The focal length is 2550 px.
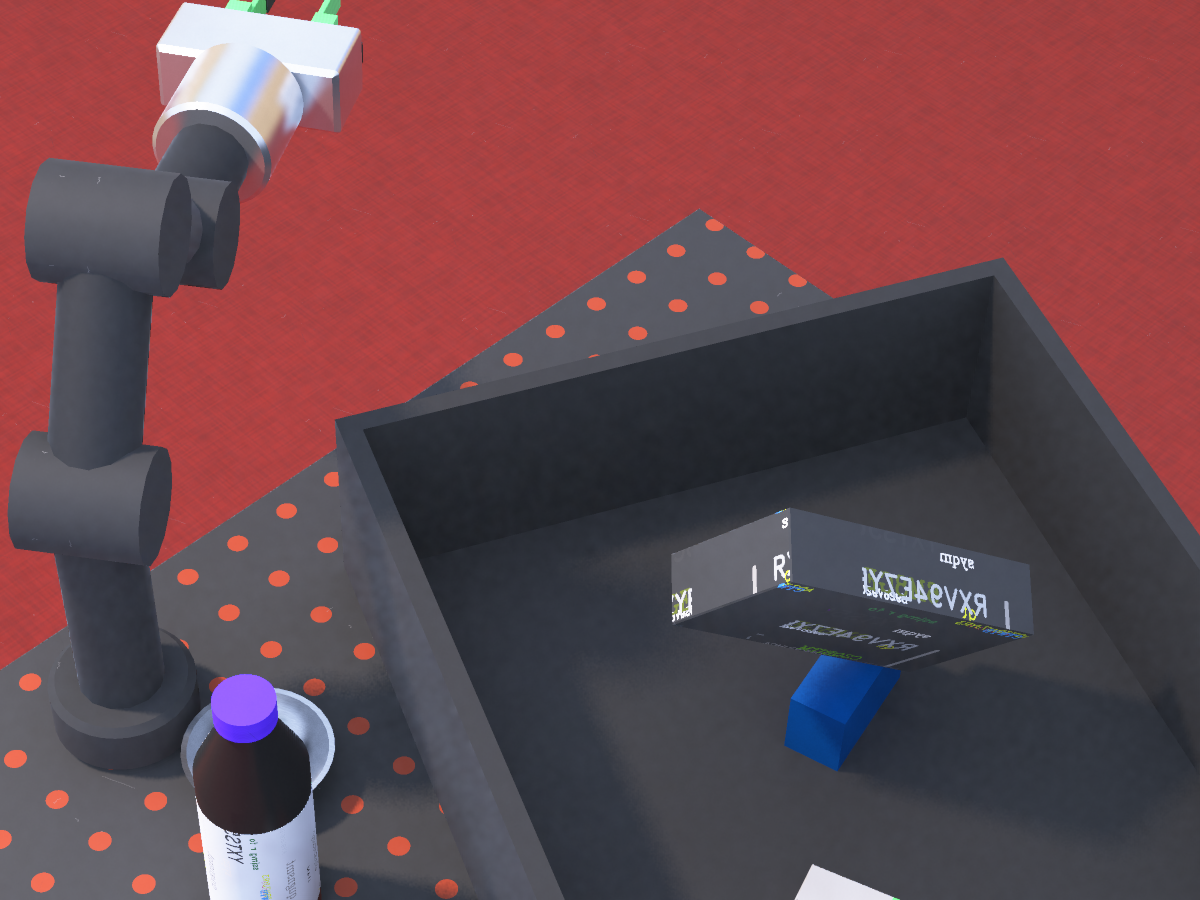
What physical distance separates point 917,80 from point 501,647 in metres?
2.017

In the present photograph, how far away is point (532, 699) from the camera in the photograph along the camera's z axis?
1383 mm

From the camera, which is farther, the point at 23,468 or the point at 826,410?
the point at 826,410

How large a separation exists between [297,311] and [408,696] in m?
1.646

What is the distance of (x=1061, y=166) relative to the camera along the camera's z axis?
3.172 meters

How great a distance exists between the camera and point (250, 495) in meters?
2.752

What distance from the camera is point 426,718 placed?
1315mm

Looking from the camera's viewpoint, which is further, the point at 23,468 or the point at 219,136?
the point at 219,136

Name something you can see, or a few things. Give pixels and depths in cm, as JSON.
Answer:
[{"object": "bottle", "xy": [255, 799], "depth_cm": 118.6}]

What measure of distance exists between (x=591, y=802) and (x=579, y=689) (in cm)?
7.5

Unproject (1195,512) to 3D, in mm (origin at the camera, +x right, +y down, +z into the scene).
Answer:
(650, 68, 2779)

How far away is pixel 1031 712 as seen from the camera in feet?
4.554

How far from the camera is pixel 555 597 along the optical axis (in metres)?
1.433

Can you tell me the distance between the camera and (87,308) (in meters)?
1.203

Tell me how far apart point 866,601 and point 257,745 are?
300 mm

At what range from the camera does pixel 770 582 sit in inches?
47.87

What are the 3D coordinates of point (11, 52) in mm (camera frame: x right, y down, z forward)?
(-754, -509, 3262)
